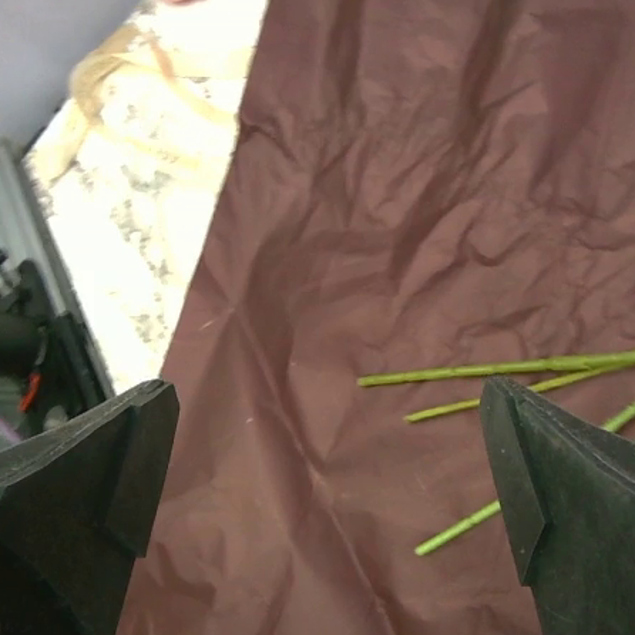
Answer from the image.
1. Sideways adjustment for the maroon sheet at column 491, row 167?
Right by 9.4 centimetres.
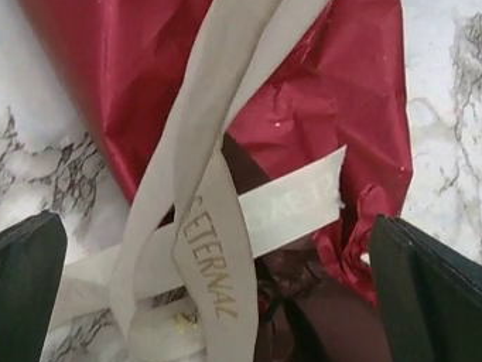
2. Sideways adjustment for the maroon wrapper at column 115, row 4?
Left by 4.3 centimetres.
